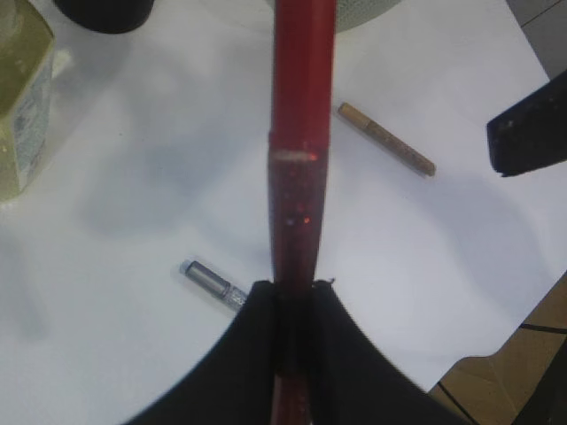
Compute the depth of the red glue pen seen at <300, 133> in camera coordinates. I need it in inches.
3.6 in
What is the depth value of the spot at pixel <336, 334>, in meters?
0.089 m
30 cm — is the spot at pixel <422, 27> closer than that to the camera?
nope
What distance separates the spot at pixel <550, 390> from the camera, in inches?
18.3 in
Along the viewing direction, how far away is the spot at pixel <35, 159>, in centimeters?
26.8 cm
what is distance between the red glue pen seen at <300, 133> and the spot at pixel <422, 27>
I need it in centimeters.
51.8 cm
